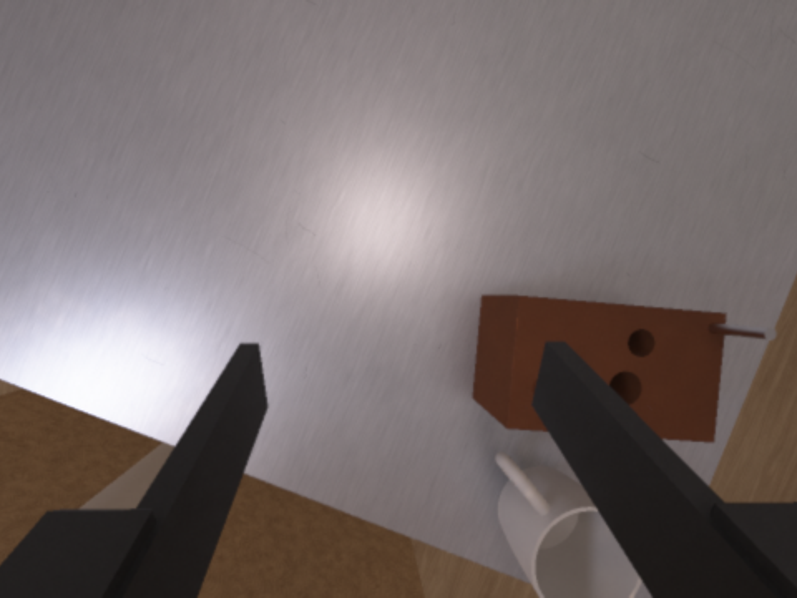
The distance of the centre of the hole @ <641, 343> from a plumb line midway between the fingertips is 172mm.
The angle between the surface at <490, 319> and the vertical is 0°.
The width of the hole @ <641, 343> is 18mm.
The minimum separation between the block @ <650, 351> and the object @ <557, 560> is 30mm.
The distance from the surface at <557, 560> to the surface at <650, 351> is 185mm.
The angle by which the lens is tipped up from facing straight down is 7°.
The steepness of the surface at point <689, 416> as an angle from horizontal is 0°.
